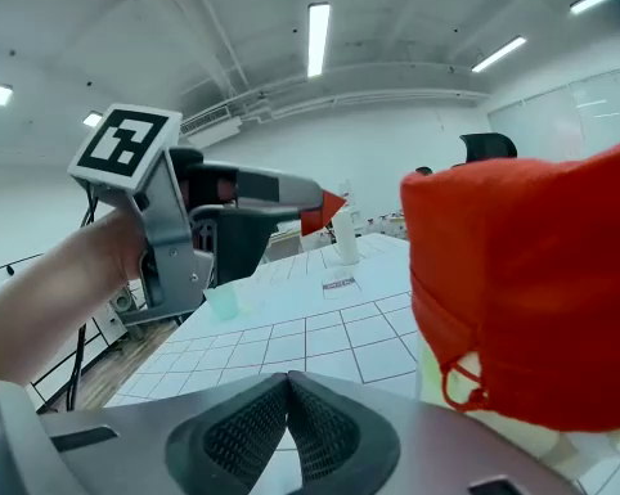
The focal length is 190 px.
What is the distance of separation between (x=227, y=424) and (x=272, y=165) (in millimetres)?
4044

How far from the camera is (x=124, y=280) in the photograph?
108 millimetres

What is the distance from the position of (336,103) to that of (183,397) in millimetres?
4253

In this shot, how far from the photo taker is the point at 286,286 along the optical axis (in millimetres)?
596

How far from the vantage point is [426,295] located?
3.40 inches

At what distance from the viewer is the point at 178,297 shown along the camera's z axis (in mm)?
111

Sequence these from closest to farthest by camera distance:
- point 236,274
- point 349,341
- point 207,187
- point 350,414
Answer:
1. point 350,414
2. point 207,187
3. point 236,274
4. point 349,341

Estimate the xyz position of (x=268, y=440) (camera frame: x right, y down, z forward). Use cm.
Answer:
(-1.9, 9.6, 6.8)

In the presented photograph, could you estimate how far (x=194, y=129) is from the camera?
2754 mm

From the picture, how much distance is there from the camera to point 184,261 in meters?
0.115

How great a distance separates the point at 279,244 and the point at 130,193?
150.92 inches

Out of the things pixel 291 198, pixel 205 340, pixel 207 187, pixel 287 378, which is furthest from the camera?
pixel 205 340

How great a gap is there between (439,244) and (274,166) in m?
3.999

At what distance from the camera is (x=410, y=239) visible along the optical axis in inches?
3.53

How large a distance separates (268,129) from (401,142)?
8.811 ft

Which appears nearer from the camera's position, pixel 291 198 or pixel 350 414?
pixel 350 414

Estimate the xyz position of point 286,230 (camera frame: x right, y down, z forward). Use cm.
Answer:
(-39.3, -28.3, 323.5)

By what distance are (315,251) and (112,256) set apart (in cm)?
90.9

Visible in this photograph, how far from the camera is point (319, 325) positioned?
333mm

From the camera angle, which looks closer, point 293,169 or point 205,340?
point 205,340

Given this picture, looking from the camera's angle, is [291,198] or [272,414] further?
[291,198]

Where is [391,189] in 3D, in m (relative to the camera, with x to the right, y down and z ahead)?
(1.637, -1.180, 3.805)

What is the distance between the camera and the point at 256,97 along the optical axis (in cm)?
285.5
